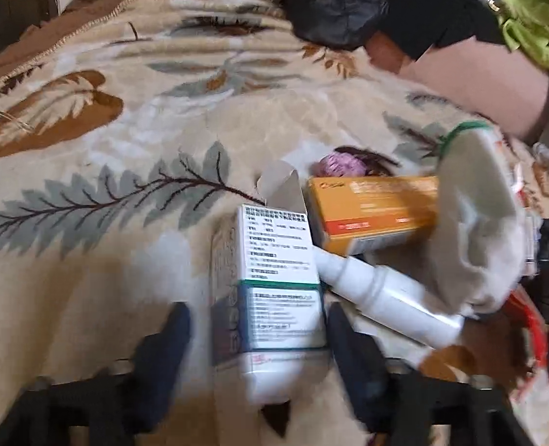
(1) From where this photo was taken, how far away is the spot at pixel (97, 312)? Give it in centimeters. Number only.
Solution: 12
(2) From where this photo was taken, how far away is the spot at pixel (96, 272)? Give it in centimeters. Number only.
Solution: 13
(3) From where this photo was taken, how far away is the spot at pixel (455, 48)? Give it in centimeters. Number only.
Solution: 43
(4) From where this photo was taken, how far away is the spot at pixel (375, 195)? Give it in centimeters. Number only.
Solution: 18
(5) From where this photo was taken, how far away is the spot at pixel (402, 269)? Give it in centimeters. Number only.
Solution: 18
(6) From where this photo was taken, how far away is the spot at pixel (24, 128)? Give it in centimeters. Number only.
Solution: 18
